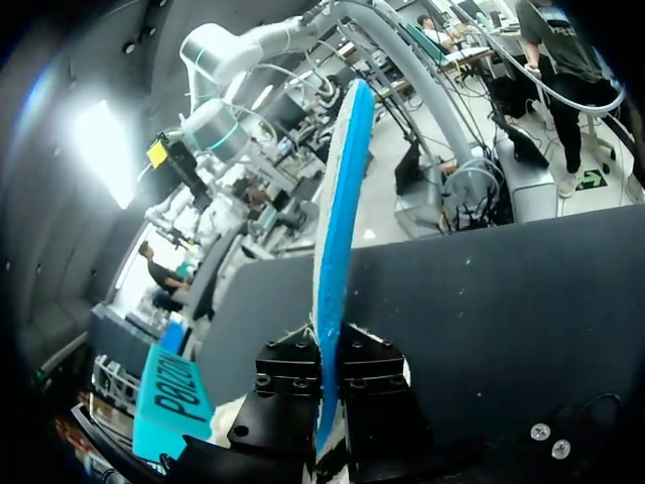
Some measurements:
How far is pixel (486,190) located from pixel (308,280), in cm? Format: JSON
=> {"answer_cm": 89.4}
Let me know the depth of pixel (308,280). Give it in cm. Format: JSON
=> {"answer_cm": 32.7}
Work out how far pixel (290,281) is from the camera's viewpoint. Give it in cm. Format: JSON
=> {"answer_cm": 36.7}
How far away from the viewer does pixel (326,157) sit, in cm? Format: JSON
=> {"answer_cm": 205.5}
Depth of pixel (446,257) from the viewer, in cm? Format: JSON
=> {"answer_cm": 18.0}
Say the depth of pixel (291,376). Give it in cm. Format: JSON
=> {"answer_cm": 7.0}
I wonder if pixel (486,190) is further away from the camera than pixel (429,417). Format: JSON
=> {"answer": true}
